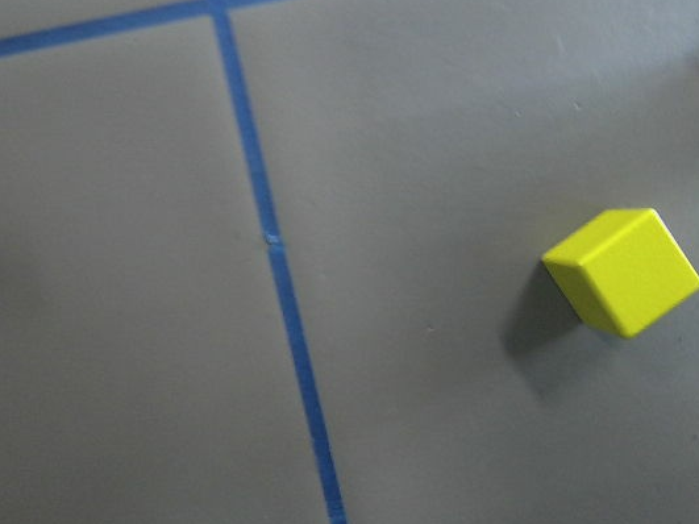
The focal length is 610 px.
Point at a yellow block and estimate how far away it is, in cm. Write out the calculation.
Pixel: (620, 270)
Edge pixels: (572, 306), (671, 237)
Apparent span = sqrt((671 - 572)^2 + (306 - 237)^2) = 121 px
Physical span ≈ 6.3 cm
Depth = focal length * physical span / apparent span = 610 * 6.3 / 121 = 31.8 cm
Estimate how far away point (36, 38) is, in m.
0.338
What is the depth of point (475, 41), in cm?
35.3
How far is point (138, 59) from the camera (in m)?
0.342
